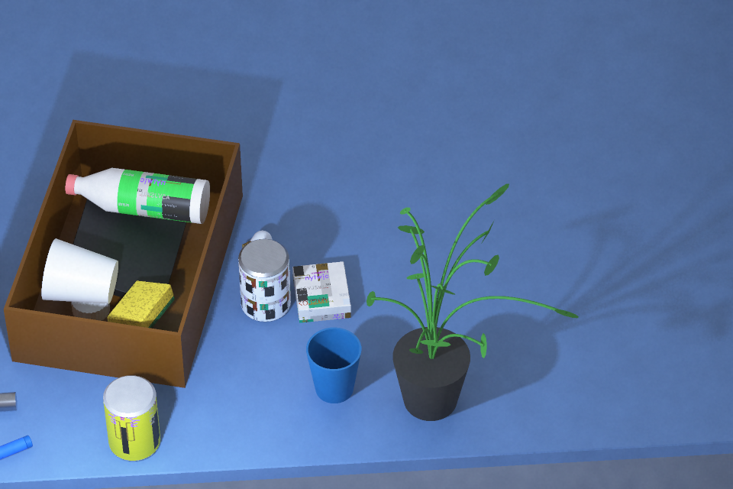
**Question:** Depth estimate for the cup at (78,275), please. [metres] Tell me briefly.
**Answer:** Close to 3.84 meters.

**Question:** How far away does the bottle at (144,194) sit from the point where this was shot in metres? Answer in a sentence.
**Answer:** I'd estimate 3.93 meters.

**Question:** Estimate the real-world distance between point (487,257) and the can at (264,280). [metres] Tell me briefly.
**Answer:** Estimated: 0.37 meters.

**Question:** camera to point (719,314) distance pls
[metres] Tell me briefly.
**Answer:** Approximately 3.96 meters.

